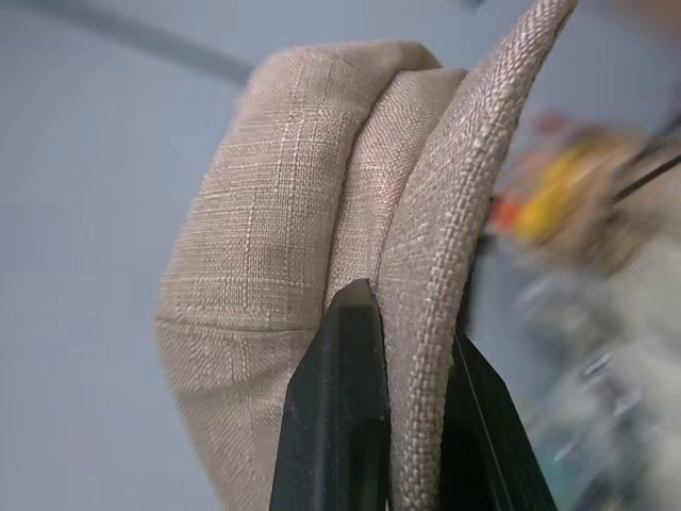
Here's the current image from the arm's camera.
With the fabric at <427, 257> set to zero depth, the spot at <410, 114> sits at 2.2 inches.
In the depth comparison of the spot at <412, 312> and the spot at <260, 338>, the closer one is the spot at <412, 312>.
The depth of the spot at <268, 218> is 4.3 inches.
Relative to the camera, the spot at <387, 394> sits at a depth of 2.5 inches.
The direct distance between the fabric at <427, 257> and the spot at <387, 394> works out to 0.9 inches.
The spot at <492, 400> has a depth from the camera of 2.6 inches.
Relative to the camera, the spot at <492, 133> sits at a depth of 2.4 inches.
